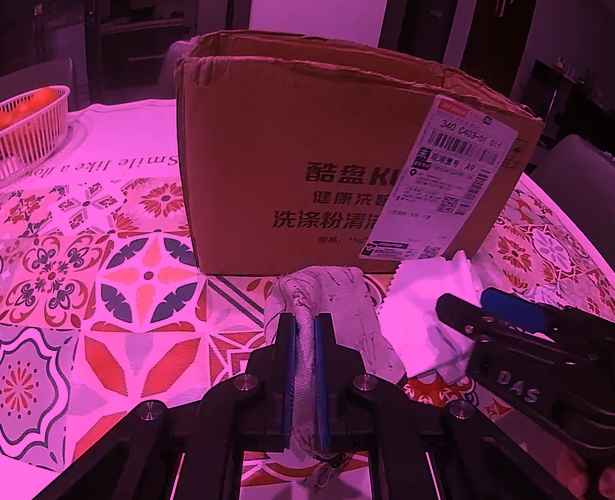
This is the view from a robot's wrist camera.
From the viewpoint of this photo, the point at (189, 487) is 41 millimeters away.
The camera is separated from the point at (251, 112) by 135 millimeters.
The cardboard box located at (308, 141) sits 151 millimeters from the camera.
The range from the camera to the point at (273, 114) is 138 millimeters.
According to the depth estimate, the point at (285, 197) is 174 millimeters from the camera.
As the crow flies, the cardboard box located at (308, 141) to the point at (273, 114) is 23 millimeters.
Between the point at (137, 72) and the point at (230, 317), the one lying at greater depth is the point at (137, 72).
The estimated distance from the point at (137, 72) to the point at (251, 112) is 3332 millimeters.
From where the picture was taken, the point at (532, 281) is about 262 millimeters away.
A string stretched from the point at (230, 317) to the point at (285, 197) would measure 85 millimeters.
